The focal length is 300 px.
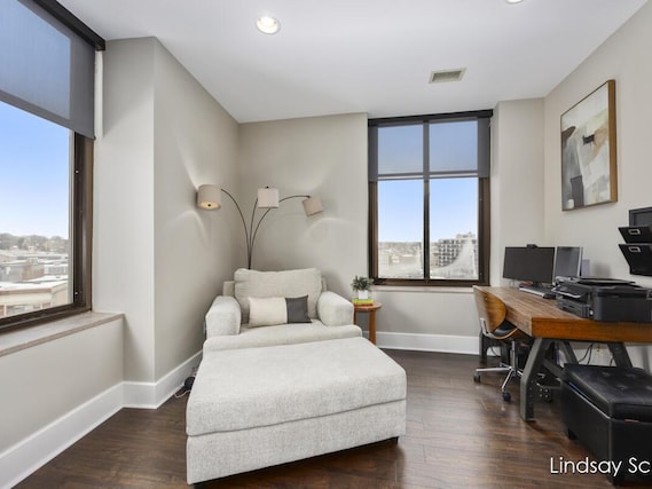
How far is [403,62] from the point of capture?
2.49m

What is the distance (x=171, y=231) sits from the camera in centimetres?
241

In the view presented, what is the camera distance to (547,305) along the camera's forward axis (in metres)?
2.20

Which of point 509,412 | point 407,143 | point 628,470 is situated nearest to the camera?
point 628,470

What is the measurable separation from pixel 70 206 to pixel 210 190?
0.97 m

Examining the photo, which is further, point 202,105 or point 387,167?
point 387,167

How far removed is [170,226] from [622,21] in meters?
3.56

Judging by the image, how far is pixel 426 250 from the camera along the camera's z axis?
11.6 ft

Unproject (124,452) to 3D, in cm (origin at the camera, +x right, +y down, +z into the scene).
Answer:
(-116, 120, 175)

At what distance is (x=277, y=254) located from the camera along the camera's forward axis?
3632mm

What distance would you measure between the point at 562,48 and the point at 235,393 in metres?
3.30

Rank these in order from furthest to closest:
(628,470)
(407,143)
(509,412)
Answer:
1. (407,143)
2. (509,412)
3. (628,470)

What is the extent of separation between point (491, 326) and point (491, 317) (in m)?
0.08

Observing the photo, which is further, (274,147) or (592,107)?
(274,147)

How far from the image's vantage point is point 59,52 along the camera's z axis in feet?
6.47

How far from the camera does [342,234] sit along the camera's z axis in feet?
11.5

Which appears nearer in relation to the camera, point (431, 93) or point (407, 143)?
point (431, 93)

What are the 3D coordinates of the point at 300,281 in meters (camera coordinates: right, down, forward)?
(-0.25, 0.37, 3.05)

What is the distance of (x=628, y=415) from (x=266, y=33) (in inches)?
122

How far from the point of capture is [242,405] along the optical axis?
4.84ft

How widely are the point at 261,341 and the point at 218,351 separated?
12.4 inches

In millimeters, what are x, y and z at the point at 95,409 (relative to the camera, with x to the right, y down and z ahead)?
(-1514, 1085, 2008)

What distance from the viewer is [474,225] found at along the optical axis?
137 inches
